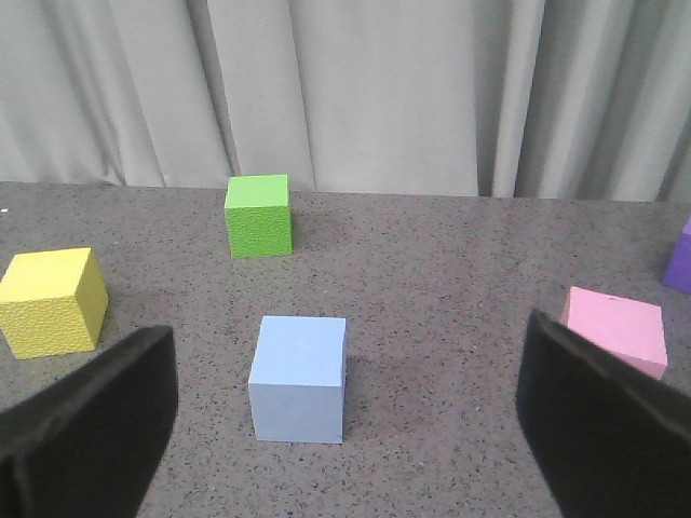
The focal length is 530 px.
What's the as-the-crow-flies distance from the spot at pixel (469, 220) to the spot at pixel (546, 280)? Use a full sentence. Answer: The 3D distance between the spot at pixel (469, 220) and the spot at pixel (546, 280) comes to 11.7 centimetres.
If I drew a straight line from the spot at pixel (81, 118) to the spot at pixel (504, 437), how long would it be? Use a full sentence. Answer: A string stretched from the spot at pixel (81, 118) to the spot at pixel (504, 437) would measure 55.8 centimetres.
By what amount is the spot at pixel (81, 118) deeper than the spot at pixel (188, 479)? Use a full sentence. Answer: The depth of the spot at pixel (81, 118) minus the depth of the spot at pixel (188, 479) comes out to 27.3 centimetres.
